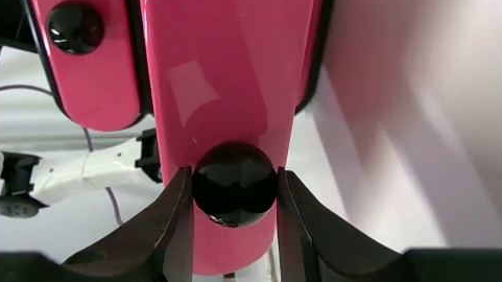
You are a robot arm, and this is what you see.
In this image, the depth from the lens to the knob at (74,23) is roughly 21.8 cm.
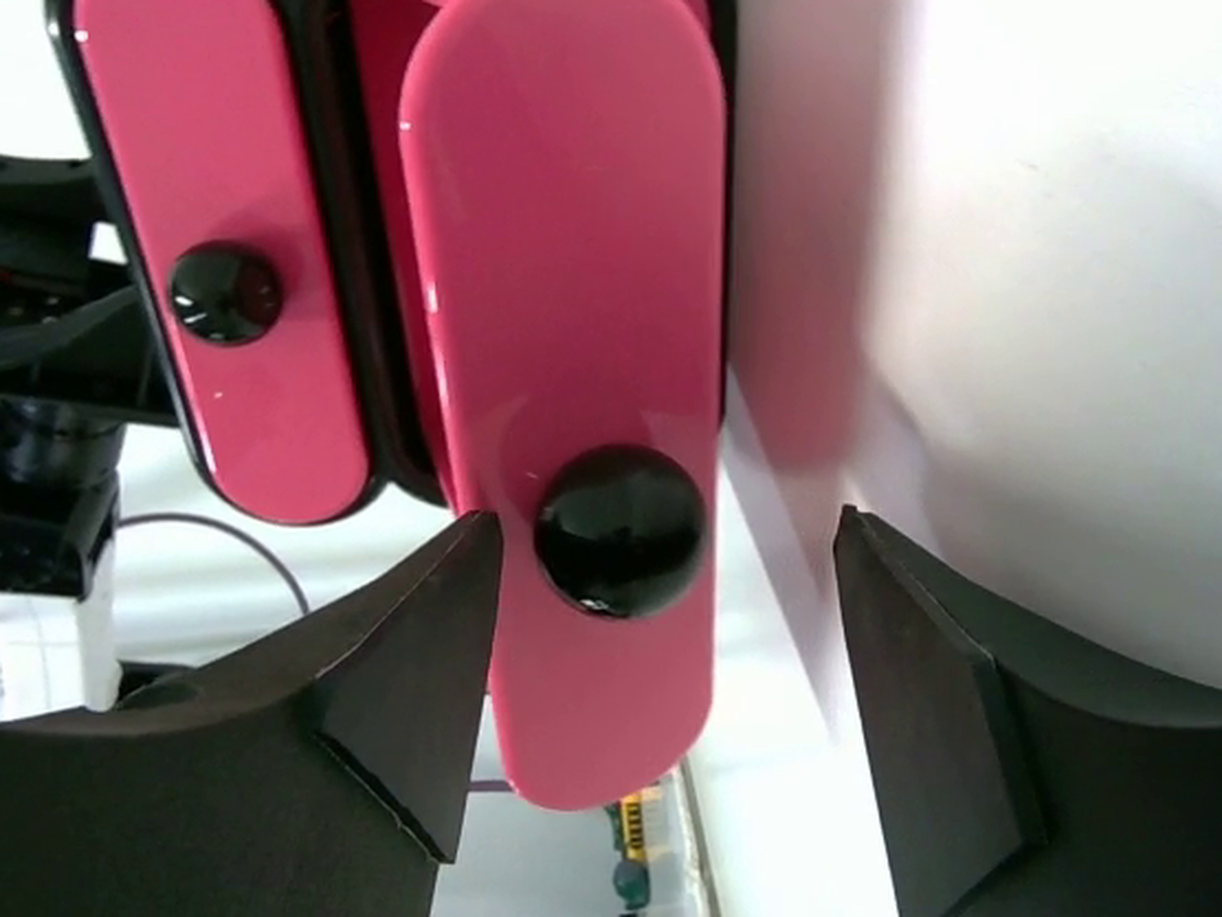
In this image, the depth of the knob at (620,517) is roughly 14.5 cm.
